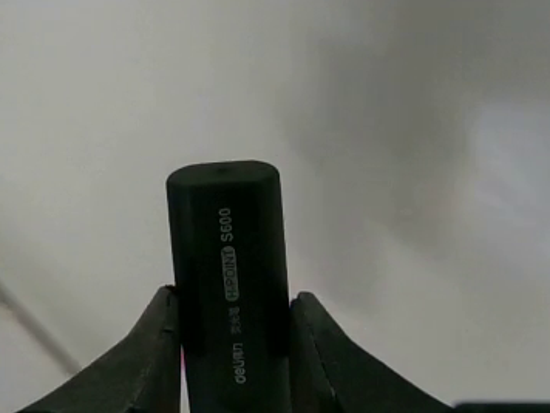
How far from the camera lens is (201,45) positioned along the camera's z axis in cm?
22.2

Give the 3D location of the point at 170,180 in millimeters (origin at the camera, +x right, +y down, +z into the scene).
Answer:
(-23, -6, 133)

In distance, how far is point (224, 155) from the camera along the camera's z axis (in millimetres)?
241

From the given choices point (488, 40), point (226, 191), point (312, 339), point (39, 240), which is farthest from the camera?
point (39, 240)

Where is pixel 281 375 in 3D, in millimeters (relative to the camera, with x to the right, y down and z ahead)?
(2, 40, 143)

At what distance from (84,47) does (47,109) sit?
4.7 cm

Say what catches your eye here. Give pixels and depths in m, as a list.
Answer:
- black barrel (227, 252): 0.132 m

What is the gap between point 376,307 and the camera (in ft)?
0.78

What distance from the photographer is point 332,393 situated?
8.4 cm

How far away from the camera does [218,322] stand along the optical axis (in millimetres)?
136

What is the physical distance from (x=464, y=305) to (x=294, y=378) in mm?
113

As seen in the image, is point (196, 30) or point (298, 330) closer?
point (298, 330)

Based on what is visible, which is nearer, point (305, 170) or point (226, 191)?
point (226, 191)

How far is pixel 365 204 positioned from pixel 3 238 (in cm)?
24.8

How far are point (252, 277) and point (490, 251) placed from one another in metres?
0.10

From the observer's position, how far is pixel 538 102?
0.566 feet

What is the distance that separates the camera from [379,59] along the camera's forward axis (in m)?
0.19

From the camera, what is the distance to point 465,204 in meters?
0.20
